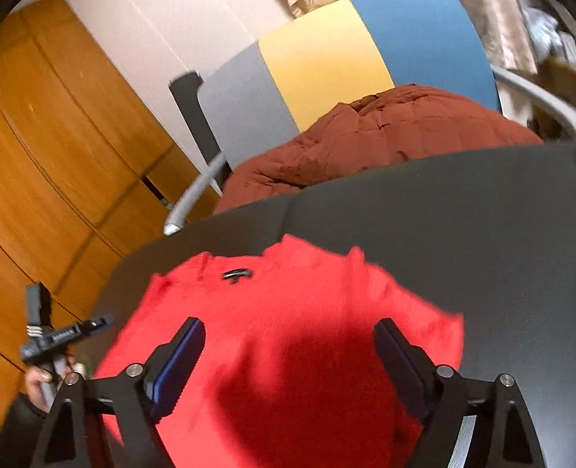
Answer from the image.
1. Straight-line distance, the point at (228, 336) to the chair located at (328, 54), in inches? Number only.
32.8
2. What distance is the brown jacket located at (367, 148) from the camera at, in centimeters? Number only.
44.9
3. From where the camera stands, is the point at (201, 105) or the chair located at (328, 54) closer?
chair located at (328, 54)
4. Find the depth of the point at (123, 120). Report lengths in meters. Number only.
1.063
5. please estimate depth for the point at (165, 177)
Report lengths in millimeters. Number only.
1307
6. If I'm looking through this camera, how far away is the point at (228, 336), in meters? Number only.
0.230
